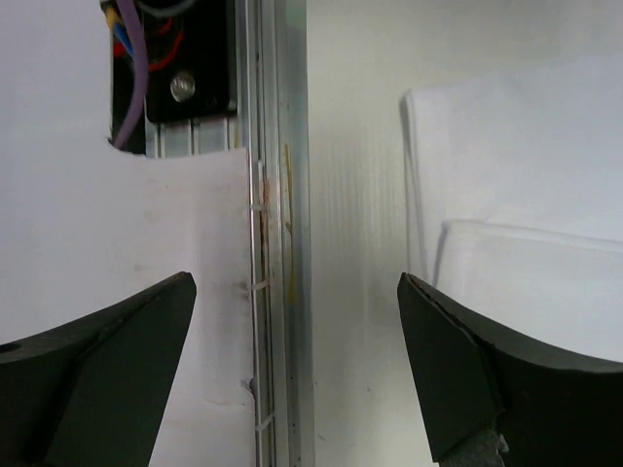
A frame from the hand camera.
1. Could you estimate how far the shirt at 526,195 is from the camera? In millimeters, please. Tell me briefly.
Seen from the camera, the shirt at 526,195 lies at a depth of 204 mm.
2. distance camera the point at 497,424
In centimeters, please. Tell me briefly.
From the viewpoint of this photo, the point at 497,424 is 7.2 cm away.
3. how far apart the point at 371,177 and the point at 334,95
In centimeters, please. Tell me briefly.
The point at 371,177 and the point at 334,95 sit about 5.7 cm from each other.
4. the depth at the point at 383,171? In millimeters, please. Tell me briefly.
Measured from the camera, the point at 383,171 is 229 mm away.
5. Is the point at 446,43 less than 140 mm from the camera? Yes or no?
No.
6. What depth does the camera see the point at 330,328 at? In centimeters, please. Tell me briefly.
The depth of the point at 330,328 is 24.1 cm.
